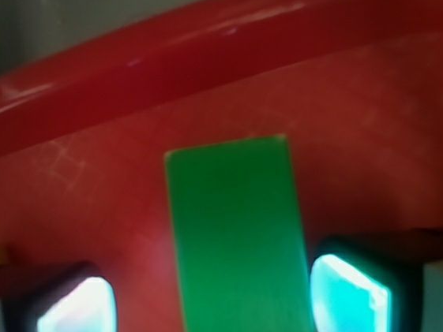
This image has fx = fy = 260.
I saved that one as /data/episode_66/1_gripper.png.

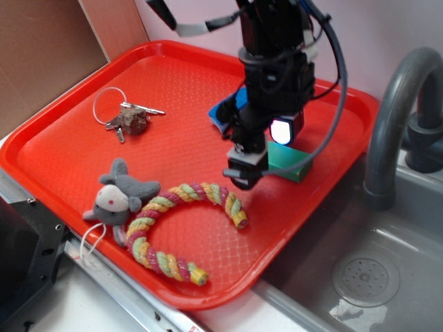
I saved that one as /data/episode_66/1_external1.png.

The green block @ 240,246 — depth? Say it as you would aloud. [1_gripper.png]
three inches

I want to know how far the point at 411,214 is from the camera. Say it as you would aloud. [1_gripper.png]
three inches

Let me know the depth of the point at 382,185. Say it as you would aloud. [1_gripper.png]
three inches

